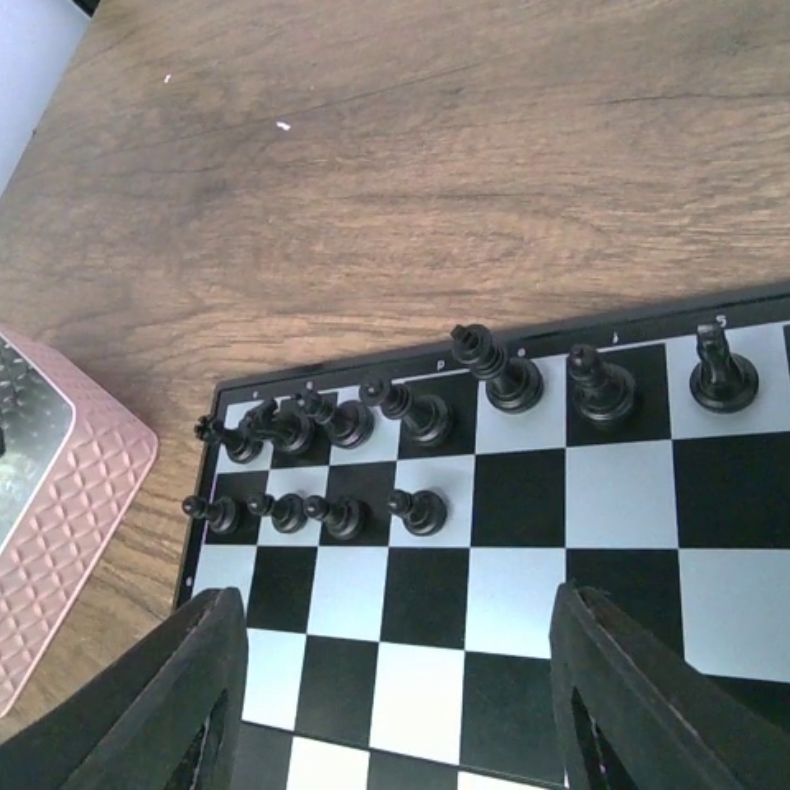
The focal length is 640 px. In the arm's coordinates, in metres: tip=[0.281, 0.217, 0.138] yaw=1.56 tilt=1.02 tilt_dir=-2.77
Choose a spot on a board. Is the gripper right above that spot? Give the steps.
Board: pixel (749, 534)
Where the gripper would land: (617, 674)
Offset right in the image ~ 0.044 m
Offset up in the image ~ 0.031 m
Image right, in the arm's axes = (cos(yaw), sin(yaw)) = (cos(1.56), sin(1.56)) = (0.011, 1.000)
Image up, in the arm's axes = (-sin(yaw), cos(yaw)) = (-1.000, 0.011)
Move = offset right * image right + offset up * image up = 0.044 * (0.011, 1.000) + 0.031 * (-1.000, 0.011) = (-0.031, 0.044) m
Goal = tip + move = (0.281, 0.217) + (-0.031, 0.044) = (0.250, 0.261) m
Length of the move = sqrt((-0.031)**2 + 0.044**2) = 0.054 m
Lined up (within 0.02 m)? 0.054 >= 0.02, so no
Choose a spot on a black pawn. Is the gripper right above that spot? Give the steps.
Black pawn: pixel (512, 379)
Where the gripper would land: (617, 674)
Offset right in the image ~ -0.011 m
Offset up in the image ~ 0.086 m
Image right, in the arm's axes = (cos(yaw), sin(yaw)) = (cos(1.56), sin(1.56)) = (0.011, 1.000)
Image up, in the arm's axes = (-sin(yaw), cos(yaw)) = (-1.000, 0.011)
Move = offset right * image right + offset up * image up = -0.011 * (0.011, 1.000) + 0.086 * (-1.000, 0.011) = (-0.086, -0.010) m
Goal = tip + move = (0.281, 0.217) + (-0.086, -0.010) = (0.195, 0.207) m
Length of the move = sqrt((-0.086)**2 + (-0.010)**2) = 0.087 m
Lined up (within 0.02 m)? 0.087 >= 0.02, so no
